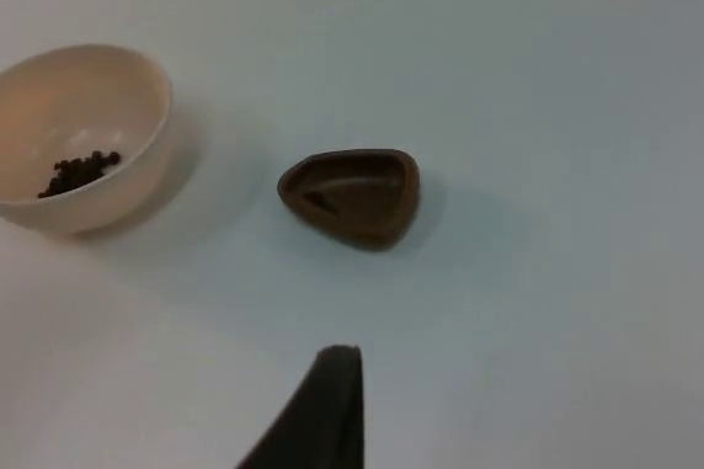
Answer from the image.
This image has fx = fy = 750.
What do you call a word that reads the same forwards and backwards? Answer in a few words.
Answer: A palindrome
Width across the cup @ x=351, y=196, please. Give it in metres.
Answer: 0.091
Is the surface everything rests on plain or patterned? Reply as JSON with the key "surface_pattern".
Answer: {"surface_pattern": "plain"}
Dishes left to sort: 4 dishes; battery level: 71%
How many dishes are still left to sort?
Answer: There are 4 dishes left to sort.
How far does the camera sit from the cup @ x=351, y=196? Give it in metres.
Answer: 0.497
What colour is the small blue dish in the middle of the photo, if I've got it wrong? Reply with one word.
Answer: Brown
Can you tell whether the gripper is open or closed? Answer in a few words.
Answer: Can't tell from this view
